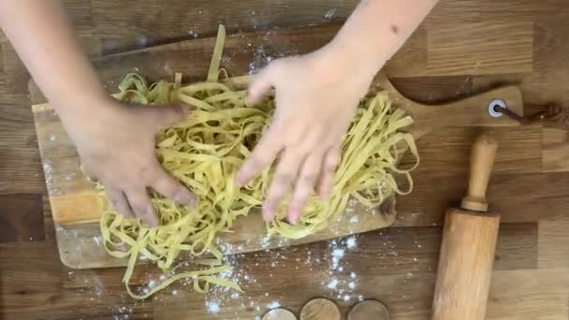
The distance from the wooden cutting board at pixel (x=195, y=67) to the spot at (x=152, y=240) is 7.3 in.
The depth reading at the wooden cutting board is 41.8 in.
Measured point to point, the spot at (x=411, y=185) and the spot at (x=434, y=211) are 1.9 in apart.
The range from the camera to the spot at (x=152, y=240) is 41.7 in.
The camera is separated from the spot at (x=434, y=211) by 44.1 in.
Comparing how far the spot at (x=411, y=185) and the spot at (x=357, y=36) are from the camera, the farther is the spot at (x=411, y=185).
